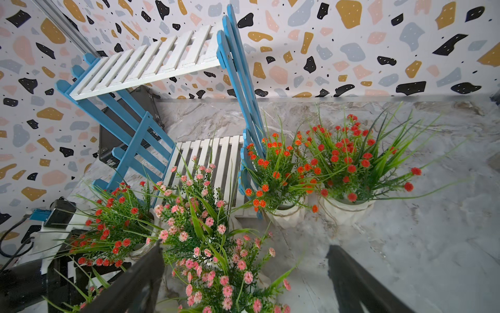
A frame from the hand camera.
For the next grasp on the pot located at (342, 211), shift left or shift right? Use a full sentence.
In the photo, the pot located at (342, 211) is found to the right of the gripper.
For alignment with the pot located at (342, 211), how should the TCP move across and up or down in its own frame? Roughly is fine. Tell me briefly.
It's 6 in right and 4 in down.
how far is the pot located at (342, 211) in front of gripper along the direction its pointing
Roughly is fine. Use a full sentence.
The along-axis distance from the fingertips to the pot located at (342, 211) works out to 6 in.
